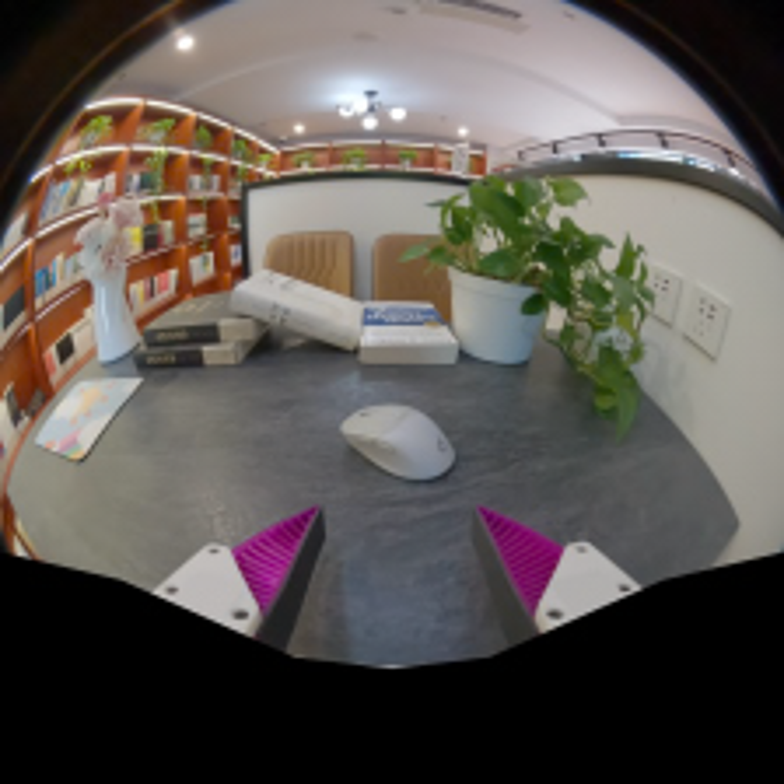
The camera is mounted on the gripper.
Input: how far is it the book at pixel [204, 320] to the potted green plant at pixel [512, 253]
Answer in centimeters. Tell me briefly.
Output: Around 45.1 cm, point to point.
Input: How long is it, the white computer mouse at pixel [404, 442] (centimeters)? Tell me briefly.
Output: close to 9.3 cm
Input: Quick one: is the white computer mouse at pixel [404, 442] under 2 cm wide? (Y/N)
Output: N
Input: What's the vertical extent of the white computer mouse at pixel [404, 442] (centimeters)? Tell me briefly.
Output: It stands 3.8 cm high.
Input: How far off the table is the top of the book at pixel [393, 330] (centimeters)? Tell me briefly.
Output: It reaches 3.4 cm.
